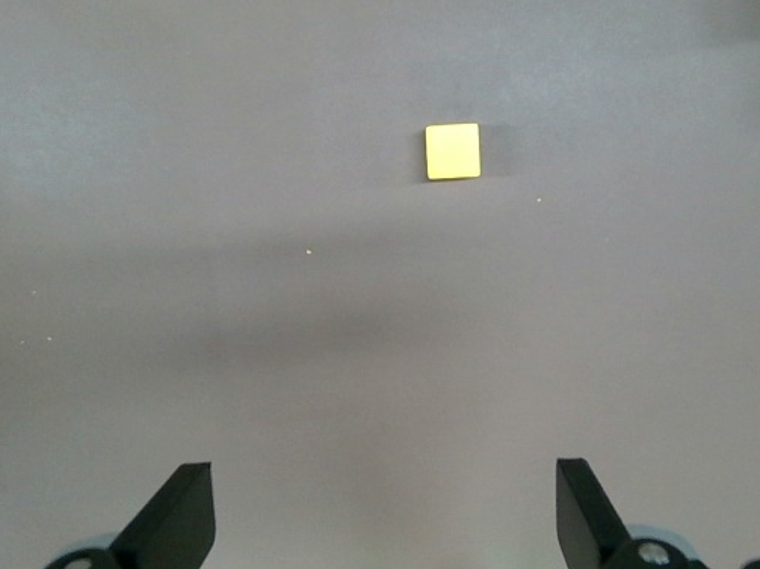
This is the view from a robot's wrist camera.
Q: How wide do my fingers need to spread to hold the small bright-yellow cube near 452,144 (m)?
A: 0.051 meters
